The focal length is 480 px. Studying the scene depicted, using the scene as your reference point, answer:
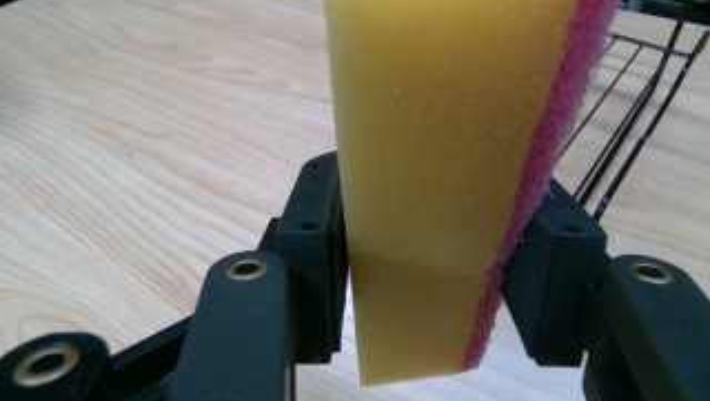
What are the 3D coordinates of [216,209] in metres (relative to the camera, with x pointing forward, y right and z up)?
(0.289, -0.081, -0.005)

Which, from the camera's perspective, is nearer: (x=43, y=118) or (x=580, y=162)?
(x=580, y=162)

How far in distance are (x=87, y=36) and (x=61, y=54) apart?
32 millimetres

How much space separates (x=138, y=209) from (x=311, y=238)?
255mm

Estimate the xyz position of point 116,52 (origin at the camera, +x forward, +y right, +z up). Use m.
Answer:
(0.438, -0.214, 0.134)

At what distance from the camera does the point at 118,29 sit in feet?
1.537

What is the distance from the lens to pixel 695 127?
297 millimetres

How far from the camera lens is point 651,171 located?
0.903 ft

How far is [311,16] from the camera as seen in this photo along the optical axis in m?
0.453

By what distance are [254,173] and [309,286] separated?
241mm

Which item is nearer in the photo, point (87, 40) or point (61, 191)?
point (61, 191)

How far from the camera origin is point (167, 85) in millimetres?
390

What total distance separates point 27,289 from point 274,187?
0.138 meters

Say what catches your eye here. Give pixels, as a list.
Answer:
- sponge (460,122)

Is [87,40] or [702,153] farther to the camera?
[87,40]

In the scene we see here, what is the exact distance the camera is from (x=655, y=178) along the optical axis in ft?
0.890

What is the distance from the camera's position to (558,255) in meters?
0.069

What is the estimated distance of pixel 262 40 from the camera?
16.79 inches
